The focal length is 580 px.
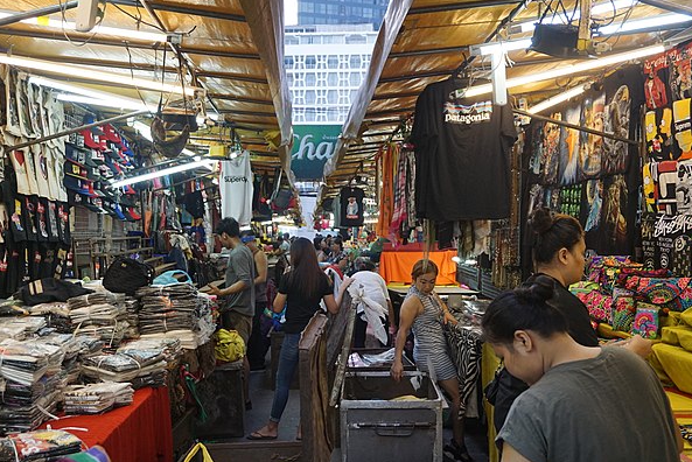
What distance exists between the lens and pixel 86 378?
11.7 ft

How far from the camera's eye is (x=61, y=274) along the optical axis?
20.6ft

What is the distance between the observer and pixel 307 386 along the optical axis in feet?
12.3

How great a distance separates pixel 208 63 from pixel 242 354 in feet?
9.77

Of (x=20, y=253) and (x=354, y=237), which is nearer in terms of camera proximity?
(x=20, y=253)

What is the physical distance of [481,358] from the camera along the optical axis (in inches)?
210

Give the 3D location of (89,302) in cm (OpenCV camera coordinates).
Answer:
(-194, 54, 436)

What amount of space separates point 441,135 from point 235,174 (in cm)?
444

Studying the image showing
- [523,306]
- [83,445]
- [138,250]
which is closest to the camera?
[523,306]

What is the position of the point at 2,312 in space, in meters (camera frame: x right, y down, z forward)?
(-2.45, 0.58, 4.13)

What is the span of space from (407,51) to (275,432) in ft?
12.0

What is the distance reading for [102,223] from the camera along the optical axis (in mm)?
8115

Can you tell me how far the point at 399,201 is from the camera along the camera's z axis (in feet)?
23.3

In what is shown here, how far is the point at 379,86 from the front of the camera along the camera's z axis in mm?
5351

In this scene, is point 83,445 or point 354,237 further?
point 354,237

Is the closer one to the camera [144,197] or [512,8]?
[512,8]

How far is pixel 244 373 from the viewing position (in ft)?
21.2

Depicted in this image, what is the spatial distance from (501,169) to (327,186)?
899cm

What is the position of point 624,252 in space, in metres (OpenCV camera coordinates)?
(2.27, 0.18, 4.71)

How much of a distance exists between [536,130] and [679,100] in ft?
7.47

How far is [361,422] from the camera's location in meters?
3.96

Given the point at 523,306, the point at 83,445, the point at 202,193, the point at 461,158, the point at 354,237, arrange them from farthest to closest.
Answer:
1. the point at 354,237
2. the point at 202,193
3. the point at 461,158
4. the point at 83,445
5. the point at 523,306

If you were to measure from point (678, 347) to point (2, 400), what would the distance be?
12.6 ft
